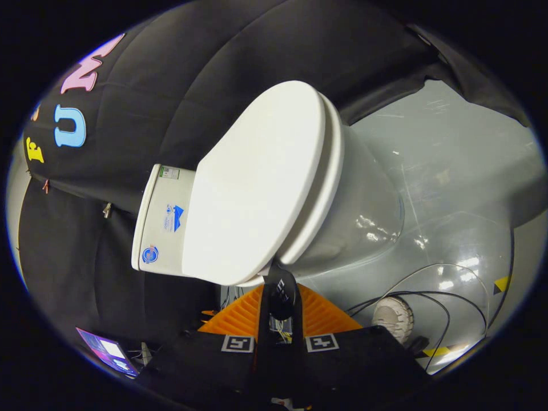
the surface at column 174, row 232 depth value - 45.2 centimetres.
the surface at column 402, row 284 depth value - 27.3 centimetres.
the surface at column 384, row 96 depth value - 40.8 centimetres.
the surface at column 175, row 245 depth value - 44.2 centimetres.
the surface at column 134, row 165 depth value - 74.1 centimetres.
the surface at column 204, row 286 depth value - 123.4 centimetres.
